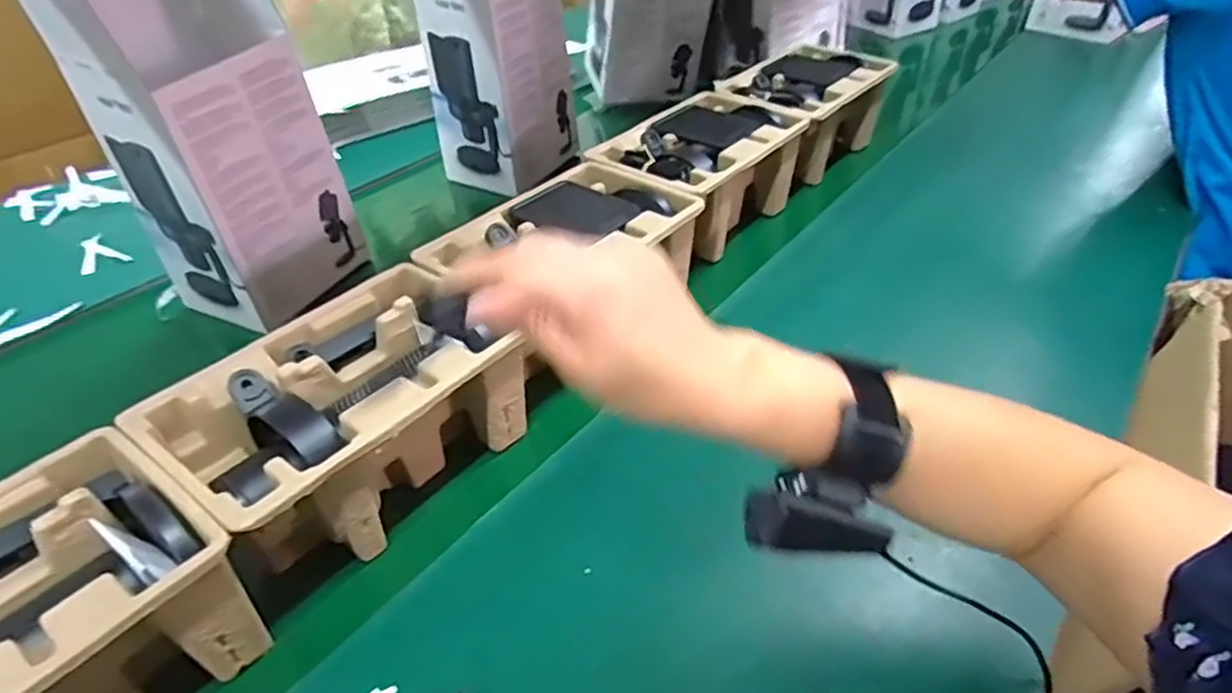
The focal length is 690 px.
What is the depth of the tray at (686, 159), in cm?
77.1
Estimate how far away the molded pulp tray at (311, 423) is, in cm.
49.0
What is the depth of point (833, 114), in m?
0.867
